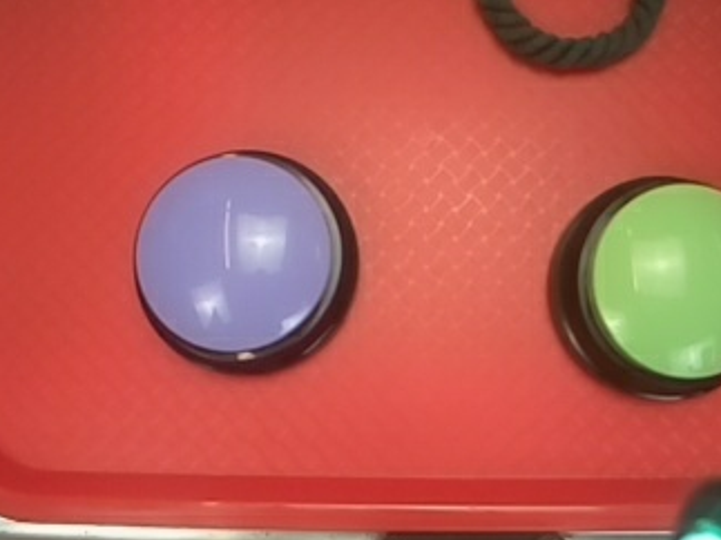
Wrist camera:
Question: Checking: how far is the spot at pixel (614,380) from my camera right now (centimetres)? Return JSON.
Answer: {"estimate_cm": 28.1}

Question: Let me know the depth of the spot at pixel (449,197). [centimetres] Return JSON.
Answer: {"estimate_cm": 30.1}

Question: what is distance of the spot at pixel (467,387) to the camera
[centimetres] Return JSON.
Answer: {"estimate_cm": 29.0}

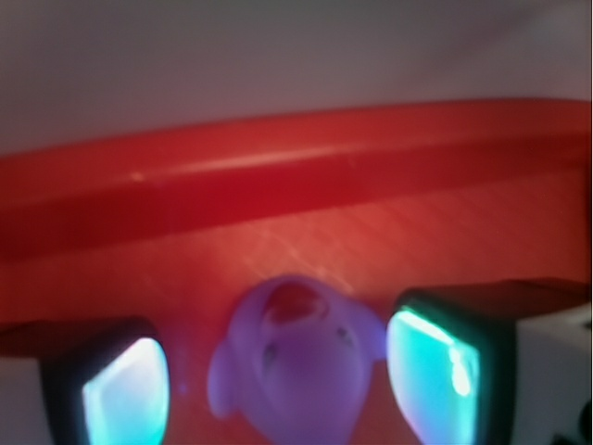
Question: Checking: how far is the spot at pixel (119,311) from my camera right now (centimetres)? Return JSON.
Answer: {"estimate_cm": 6.5}

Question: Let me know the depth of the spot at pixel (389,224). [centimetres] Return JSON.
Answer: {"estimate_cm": 7.9}

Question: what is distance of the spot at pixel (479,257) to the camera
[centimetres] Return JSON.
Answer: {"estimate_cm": 8.2}

